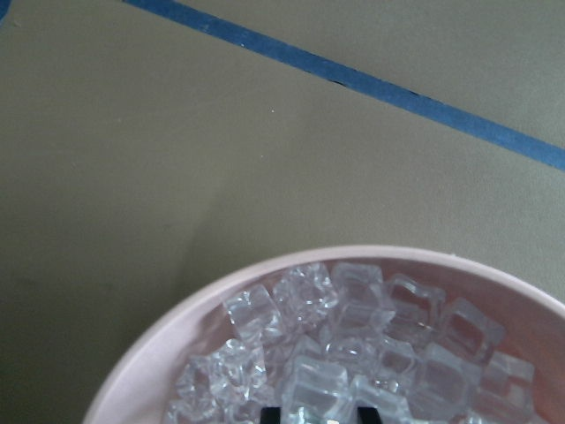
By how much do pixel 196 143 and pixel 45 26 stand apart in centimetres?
10.8

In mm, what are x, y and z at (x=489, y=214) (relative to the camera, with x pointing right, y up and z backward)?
(107, -2, -213)

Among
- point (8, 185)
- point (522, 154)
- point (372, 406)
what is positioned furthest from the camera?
point (8, 185)

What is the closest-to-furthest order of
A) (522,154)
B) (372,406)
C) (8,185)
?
1. (372,406)
2. (522,154)
3. (8,185)

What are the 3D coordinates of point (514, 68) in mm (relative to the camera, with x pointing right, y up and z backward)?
(118, 73, -209)

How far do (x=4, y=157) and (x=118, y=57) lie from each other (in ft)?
0.29

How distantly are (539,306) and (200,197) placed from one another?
0.16 meters

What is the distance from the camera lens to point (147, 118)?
22.4 cm

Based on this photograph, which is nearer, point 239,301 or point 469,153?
point 239,301

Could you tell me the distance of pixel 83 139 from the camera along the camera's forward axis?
0.23m

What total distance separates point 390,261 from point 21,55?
228 millimetres

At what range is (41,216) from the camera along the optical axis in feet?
0.76

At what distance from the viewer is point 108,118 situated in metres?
0.23

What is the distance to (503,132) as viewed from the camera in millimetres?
210

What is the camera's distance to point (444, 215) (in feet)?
0.70

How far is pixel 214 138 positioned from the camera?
0.729 ft

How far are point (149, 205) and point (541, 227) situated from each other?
0.21 m

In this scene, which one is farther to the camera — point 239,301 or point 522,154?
point 522,154

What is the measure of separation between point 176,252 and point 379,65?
5.83 inches

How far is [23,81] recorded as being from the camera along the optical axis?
0.23 m

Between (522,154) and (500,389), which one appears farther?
(522,154)

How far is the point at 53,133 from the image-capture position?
0.23 metres

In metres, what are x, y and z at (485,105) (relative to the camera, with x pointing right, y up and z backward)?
(0.104, 0.054, -0.210)
